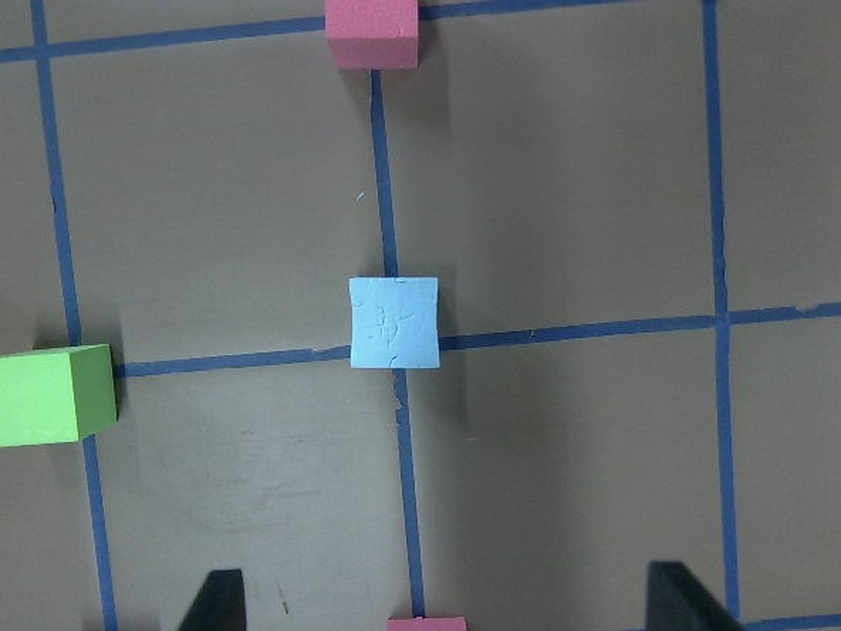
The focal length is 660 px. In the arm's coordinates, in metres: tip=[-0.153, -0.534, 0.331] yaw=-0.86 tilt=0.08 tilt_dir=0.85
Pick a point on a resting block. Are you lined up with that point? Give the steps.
Resting block: at (47, 397)
Where the gripper would land: (416, 405)
Error right in the picture ≈ -0.245 m
Error up in the picture ≈ 0.019 m
Picture right, in the arm's axes = (cos(yaw), sin(yaw)) = (cos(-0.86), sin(-0.86)) = (0.652, -0.758)
Picture up, in the arm's axes = (-sin(yaw), cos(yaw)) = (0.758, 0.652)
Move = error right × picture right + error up × picture up = -0.245 × (0.652, -0.758) + 0.019 × (0.758, 0.652) = (-0.145, 0.198) m
Target = tip + move = (-0.153, -0.534) + (-0.145, 0.198) = (-0.298, -0.336) m
Distance to move = √((-0.145)² + 0.198²) = 0.245 m
Lined up (within 0.02 m)? 0.245 ≥ 0.02, so no
